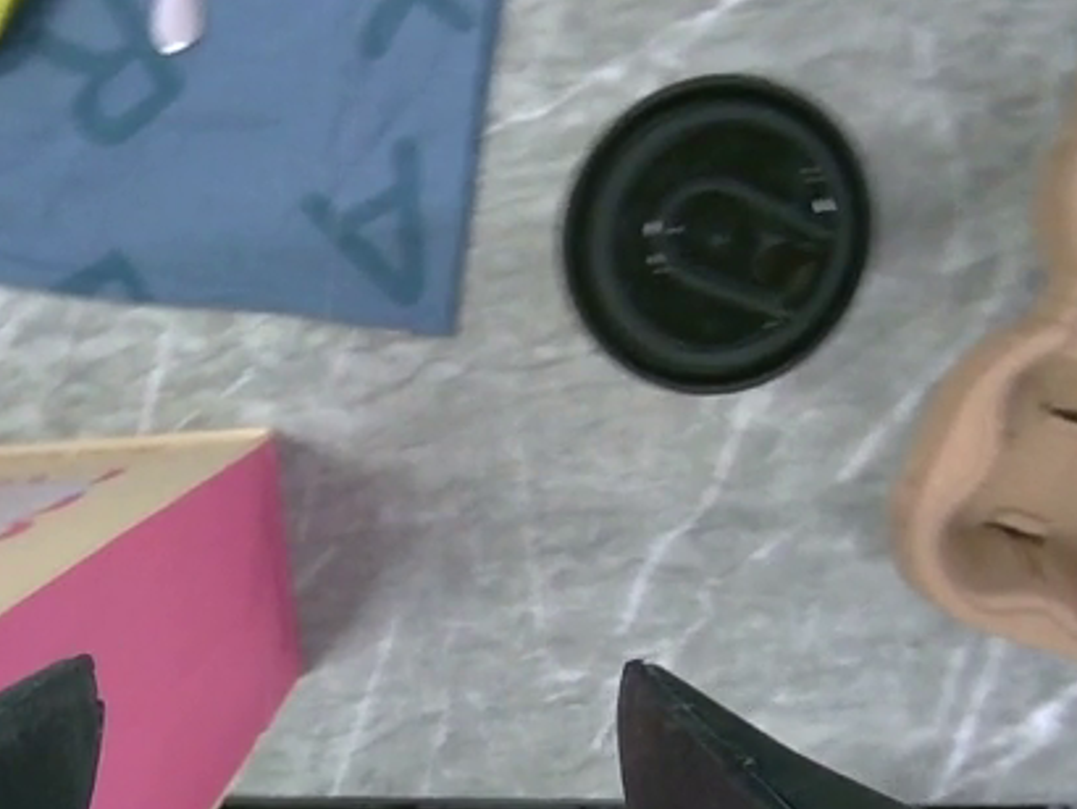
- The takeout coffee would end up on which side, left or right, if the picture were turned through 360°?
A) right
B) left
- A
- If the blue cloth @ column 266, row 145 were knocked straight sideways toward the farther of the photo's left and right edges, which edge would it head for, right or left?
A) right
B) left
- A
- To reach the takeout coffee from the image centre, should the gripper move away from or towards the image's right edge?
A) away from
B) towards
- B
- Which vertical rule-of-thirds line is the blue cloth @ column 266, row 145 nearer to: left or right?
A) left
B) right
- A
